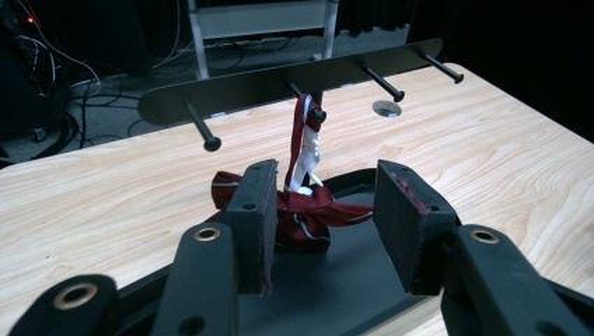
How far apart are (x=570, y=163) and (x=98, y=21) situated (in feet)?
5.64

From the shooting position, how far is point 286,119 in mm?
474

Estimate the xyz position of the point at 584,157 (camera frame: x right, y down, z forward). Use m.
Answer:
(0.432, -0.016, 0.454)

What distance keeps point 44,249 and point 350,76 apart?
0.34 meters

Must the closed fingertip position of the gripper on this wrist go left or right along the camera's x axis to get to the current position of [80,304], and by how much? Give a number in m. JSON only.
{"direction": "left", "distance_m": 0.046}

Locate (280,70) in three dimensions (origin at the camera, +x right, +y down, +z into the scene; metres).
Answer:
(-0.010, -0.061, 0.191)

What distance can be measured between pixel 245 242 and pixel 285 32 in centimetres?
219.6

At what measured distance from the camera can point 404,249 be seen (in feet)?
0.27

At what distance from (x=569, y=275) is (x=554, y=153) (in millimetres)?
218

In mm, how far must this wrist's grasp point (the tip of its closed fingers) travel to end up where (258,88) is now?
103

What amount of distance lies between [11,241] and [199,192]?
0.19 meters

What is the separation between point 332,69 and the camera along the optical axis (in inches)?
8.39

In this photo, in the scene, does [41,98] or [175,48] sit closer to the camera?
[41,98]

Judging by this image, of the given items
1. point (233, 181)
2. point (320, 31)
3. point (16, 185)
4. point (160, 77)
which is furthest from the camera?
point (320, 31)

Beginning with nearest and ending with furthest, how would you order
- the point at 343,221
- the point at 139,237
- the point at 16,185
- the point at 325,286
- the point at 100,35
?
the point at 343,221 → the point at 325,286 → the point at 139,237 → the point at 16,185 → the point at 100,35

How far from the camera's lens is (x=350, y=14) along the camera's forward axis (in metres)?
2.15

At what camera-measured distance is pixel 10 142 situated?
4.226ft

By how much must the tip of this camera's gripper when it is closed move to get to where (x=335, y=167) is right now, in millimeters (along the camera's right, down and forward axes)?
(42, -9, 297)

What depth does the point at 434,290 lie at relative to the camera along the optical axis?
0.08m

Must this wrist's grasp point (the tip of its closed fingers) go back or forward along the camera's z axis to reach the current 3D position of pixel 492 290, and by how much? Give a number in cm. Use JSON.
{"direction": "back", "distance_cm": 6.1}

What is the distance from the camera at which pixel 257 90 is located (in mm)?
192

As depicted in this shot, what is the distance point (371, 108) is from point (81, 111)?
1.53 m

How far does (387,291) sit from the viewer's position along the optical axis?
0.29 metres

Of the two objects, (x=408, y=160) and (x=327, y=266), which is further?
(x=408, y=160)

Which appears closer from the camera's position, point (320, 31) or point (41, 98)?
point (41, 98)

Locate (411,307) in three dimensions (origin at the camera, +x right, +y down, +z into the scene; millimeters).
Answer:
(105, 128, 279)

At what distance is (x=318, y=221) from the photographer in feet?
0.85
